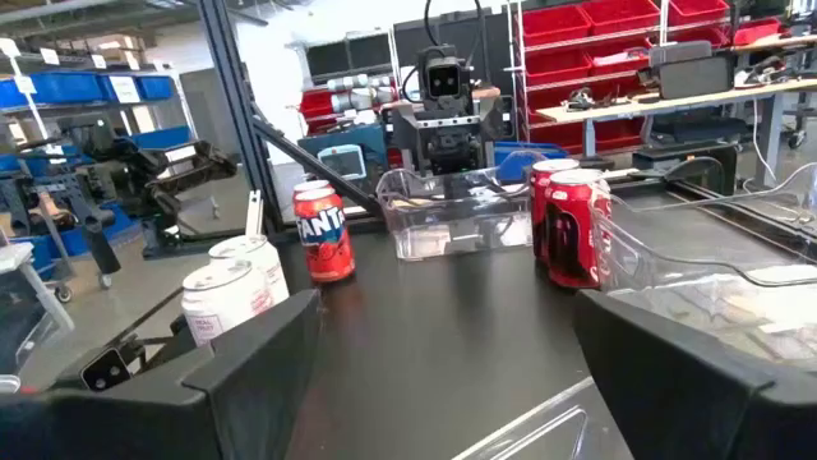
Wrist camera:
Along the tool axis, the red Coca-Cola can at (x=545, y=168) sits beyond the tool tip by 40 cm.
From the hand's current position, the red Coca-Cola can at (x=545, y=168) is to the right.
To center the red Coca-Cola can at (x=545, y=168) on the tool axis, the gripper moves 15 cm to the right and 5 cm down.
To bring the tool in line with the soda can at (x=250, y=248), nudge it left.
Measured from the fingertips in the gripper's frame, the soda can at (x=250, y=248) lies 16 cm to the left, 9 cm down and 26 cm forward.
